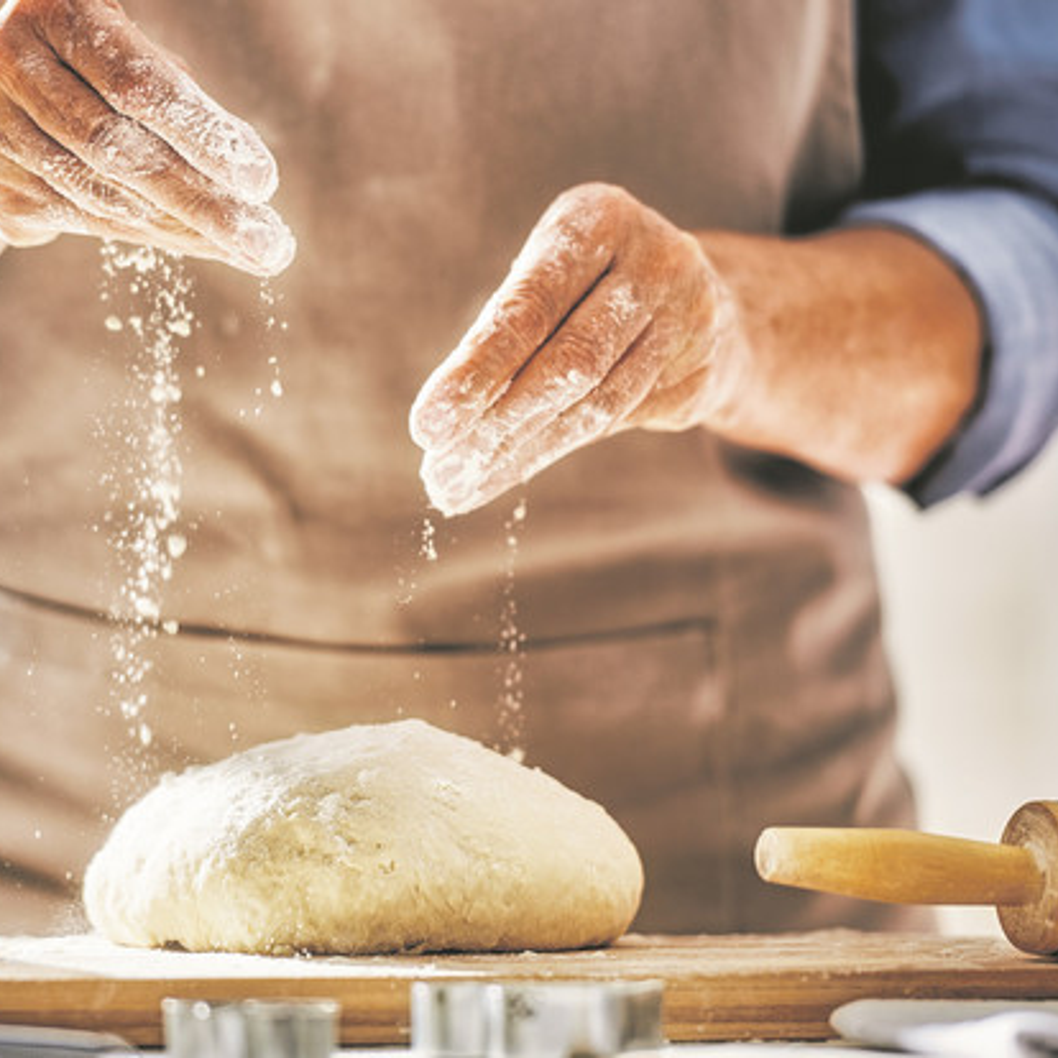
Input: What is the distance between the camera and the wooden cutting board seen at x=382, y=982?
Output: 97.1 cm.
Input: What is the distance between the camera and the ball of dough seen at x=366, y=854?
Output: 104.5 cm.
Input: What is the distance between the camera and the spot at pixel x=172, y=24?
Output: 121.5 cm.
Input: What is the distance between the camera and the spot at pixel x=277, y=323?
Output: 121.1 cm.
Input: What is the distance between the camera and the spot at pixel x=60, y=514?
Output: 122.7 cm.
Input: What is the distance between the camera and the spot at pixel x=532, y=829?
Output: 107.0 cm.
